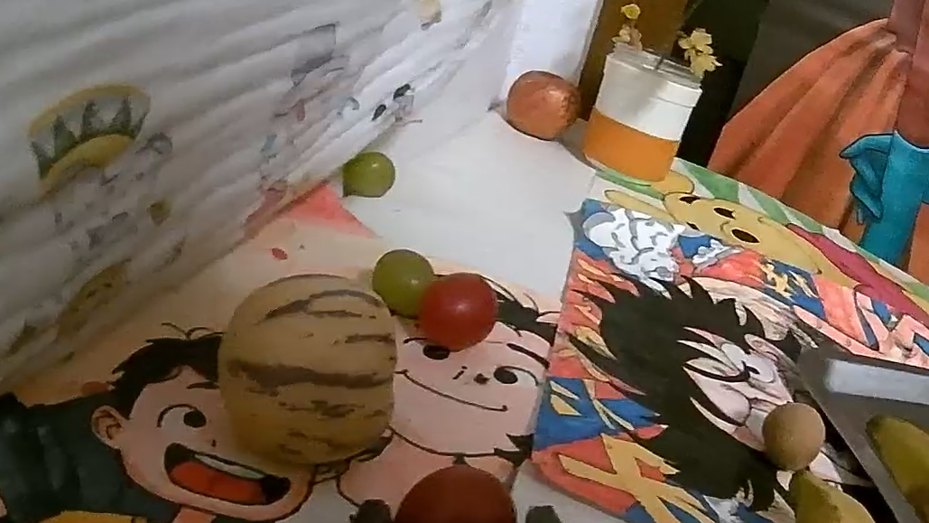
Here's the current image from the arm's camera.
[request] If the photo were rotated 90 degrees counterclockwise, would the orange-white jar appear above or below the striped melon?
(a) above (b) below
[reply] a
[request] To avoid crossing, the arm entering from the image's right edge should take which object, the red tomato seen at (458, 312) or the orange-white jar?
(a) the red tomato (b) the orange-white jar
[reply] b
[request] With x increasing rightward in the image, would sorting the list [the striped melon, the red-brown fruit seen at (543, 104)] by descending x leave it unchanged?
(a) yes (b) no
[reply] b
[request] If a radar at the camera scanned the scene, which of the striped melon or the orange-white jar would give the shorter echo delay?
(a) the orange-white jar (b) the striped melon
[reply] b
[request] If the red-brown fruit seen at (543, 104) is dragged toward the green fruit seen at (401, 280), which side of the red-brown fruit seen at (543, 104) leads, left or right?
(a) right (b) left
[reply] b
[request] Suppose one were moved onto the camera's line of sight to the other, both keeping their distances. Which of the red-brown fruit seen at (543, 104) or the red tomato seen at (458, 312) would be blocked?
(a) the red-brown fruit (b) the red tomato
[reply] a
